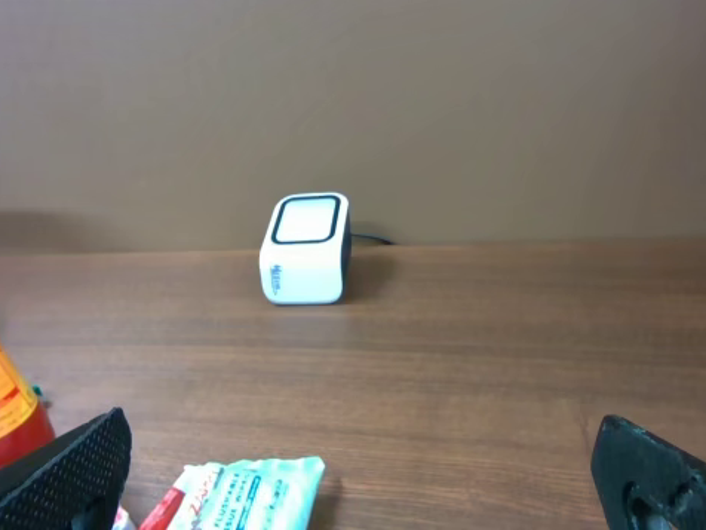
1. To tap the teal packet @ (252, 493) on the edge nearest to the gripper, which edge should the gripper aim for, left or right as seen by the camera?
right
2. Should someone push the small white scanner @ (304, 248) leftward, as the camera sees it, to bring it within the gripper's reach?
no
